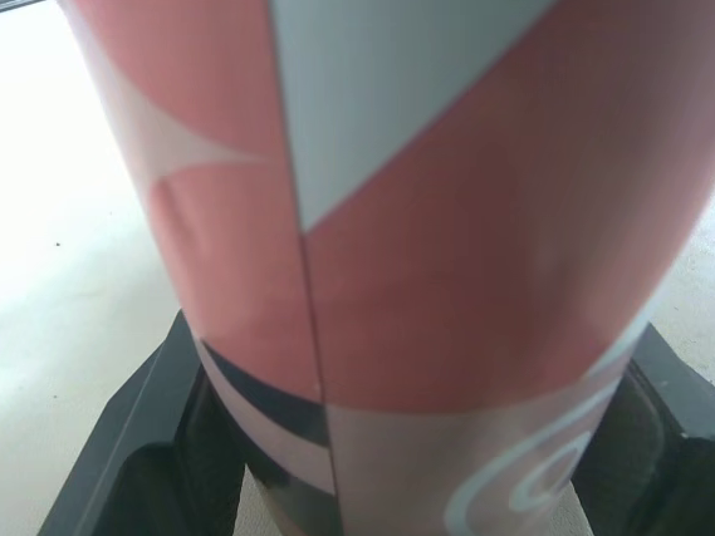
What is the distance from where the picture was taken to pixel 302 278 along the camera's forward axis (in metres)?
0.05

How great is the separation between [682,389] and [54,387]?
0.12 meters

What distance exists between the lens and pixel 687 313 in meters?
0.12

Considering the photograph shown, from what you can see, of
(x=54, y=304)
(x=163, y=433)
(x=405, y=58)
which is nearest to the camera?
(x=405, y=58)

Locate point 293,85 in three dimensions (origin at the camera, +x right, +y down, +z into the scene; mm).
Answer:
(-5, -15, 40)

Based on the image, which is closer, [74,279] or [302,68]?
[302,68]

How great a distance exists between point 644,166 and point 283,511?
59mm

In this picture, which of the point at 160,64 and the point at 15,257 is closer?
the point at 160,64

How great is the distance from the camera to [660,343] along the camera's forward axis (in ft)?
0.23

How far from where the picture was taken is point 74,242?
152 millimetres

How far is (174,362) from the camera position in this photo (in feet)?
0.22

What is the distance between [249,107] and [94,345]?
0.320ft

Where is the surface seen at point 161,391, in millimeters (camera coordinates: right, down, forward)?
(-25, 16, 63)

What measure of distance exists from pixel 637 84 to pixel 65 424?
111 mm

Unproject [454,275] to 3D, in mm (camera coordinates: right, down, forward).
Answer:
(9, 1, 46)

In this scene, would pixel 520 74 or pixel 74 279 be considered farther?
pixel 74 279

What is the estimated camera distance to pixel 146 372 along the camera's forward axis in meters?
0.07

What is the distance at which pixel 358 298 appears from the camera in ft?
0.16

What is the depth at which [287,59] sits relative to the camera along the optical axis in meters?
0.04

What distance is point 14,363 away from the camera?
4.43 inches

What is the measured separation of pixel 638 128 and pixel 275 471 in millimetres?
54

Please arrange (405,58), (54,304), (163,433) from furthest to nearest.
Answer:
1. (54,304)
2. (163,433)
3. (405,58)
